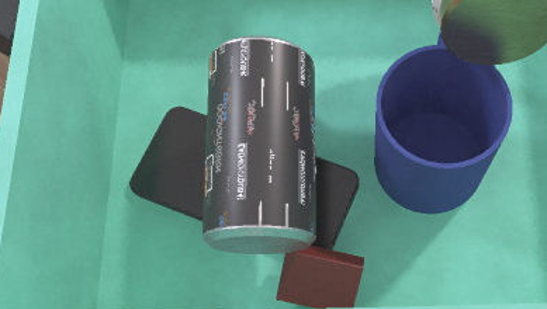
> How long would a straight line from the block at [319, 278] to the can at [260, 148] be? I need it in cm. Roughly is fine. Just the number.
10
> What is the distance between the camera and the mug at [438, 128]? I need it in cm. Roughly is fine. Just the number.
44
> which one closer to camera, the block at [319, 278] or point [97, 172]?
block at [319, 278]
> Give the depth of the can at [260, 148] relative to the camera. I need it in cm. Roughly is fine. Just the number.
34
> Give me the range from the camera to point [151, 33]. I need it in cm. Roughly is fine. Just the number.
51
> Which one is farther, camera-wise: point [445, 292] or point [284, 226]?
point [445, 292]
> Given 69 cm, is point [526, 202] nearer the camera than that? Write 1 for yes and 0 for no.
1
> Guess how far point [377, 163] is from the lens. I need it in cm. Roughly is fine. Just the number.
41
